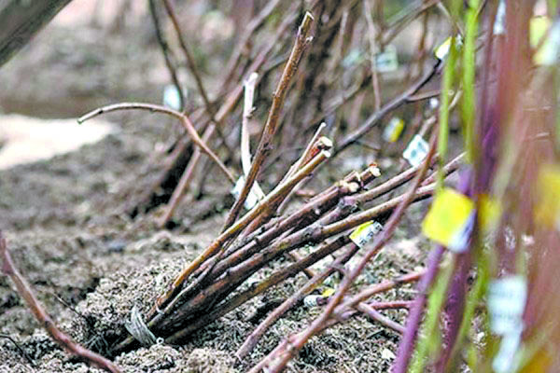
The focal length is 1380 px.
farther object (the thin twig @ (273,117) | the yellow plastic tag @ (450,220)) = the thin twig
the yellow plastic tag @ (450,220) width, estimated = 29 millimeters
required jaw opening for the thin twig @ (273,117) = 8 millimeters
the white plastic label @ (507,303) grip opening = 21 millimeters
